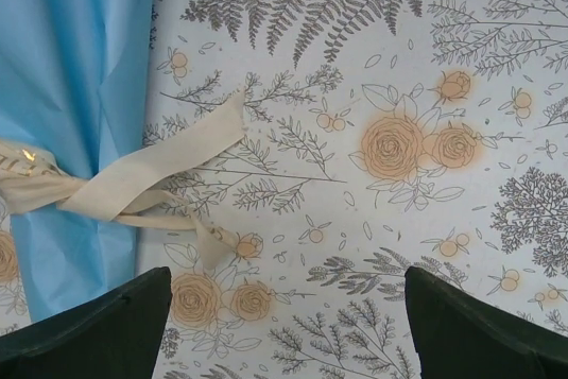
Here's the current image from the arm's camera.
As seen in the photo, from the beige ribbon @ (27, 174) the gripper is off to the right.
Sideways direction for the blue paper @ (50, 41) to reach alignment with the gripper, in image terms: right.
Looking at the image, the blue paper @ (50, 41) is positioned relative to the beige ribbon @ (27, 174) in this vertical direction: up.
